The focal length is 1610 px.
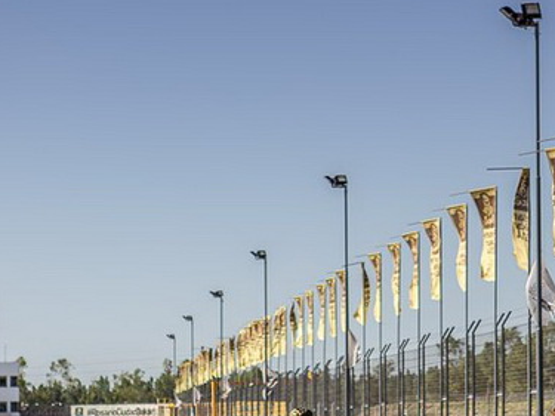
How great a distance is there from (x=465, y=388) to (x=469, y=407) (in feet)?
7.50

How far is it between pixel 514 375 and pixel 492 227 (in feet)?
13.7

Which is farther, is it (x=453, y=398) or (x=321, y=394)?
(x=321, y=394)

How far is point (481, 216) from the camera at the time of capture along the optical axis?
4473 cm

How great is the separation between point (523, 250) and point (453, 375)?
1497 cm

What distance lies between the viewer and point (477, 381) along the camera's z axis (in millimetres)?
51398

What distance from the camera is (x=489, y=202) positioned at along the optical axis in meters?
44.9

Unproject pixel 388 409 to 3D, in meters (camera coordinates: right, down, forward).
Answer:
(4.61, 8.38, 66.48)

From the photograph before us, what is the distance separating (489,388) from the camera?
50.2 metres

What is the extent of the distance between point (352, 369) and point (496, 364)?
2443 cm

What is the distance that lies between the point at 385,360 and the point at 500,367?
60.3ft

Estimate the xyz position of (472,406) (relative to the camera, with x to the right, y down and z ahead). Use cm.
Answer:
(596, 605, 4867)

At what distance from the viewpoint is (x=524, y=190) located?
4047 centimetres

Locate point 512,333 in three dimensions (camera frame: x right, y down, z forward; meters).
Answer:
(6.61, 3.53, 44.81)

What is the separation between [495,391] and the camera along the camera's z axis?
44.3 meters

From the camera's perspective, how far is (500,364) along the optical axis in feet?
150

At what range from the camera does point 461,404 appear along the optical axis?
187ft

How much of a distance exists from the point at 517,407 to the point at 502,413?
3.31 metres

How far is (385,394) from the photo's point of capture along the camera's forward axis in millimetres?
65396
